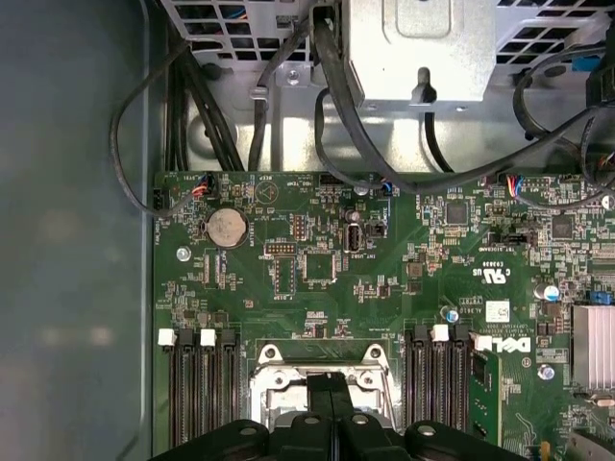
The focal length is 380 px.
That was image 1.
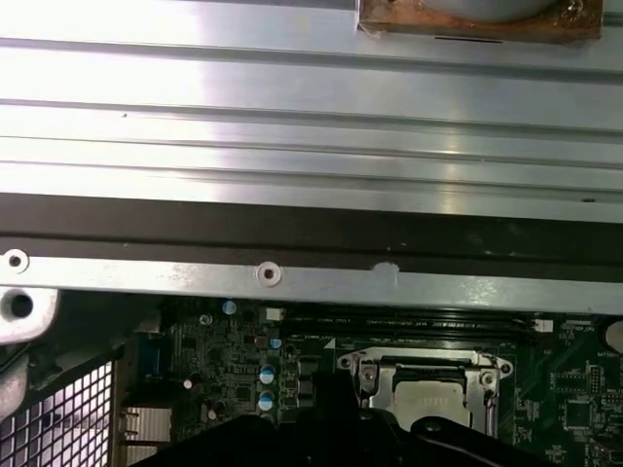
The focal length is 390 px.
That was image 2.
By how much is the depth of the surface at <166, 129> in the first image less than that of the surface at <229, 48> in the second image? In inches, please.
1.4 inches
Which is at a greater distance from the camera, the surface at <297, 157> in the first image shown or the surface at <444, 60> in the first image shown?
the surface at <297, 157> in the first image shown
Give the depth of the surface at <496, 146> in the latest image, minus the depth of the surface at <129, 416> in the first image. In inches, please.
3.1 inches
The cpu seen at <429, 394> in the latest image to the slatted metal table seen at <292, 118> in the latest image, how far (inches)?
7.4 inches
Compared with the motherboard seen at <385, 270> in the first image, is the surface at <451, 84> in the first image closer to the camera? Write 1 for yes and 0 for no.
1
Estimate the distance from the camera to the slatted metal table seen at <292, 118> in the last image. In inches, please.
10.0 inches
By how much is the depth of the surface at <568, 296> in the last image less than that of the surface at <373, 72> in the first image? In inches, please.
1.8 inches
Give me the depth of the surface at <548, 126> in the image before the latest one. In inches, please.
8.7 inches
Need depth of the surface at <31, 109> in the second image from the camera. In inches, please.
9.8 inches
